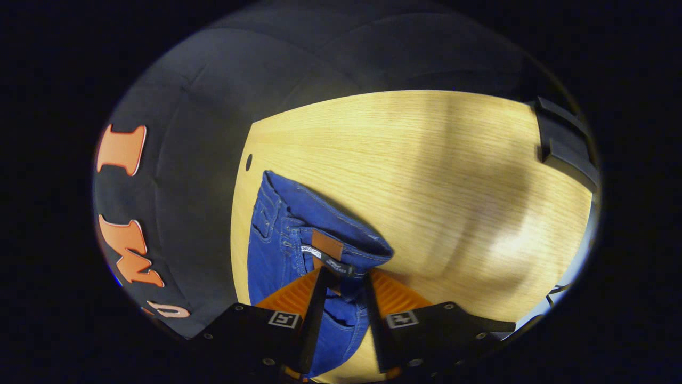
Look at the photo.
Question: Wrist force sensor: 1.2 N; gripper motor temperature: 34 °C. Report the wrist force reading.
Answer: 1.2 N

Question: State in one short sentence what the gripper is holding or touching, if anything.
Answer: The gripper appears to be touching the blue jeans near the waist.

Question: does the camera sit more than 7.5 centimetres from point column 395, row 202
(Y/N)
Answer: Y

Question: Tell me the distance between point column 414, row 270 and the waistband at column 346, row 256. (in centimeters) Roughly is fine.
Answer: 5 centimetres

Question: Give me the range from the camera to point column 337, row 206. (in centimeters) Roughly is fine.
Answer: 17 centimetres

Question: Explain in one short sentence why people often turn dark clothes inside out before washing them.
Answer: It helps reduce fading and wear on the outer side of the fabric.

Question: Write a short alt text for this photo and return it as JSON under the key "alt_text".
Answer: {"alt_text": "Fisheye view of a robotic gripper over blue jeans on a light wooden table, with orange letters on a dark surface to the left."}

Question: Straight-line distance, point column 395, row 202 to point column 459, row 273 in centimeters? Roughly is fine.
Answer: 8 centimetres

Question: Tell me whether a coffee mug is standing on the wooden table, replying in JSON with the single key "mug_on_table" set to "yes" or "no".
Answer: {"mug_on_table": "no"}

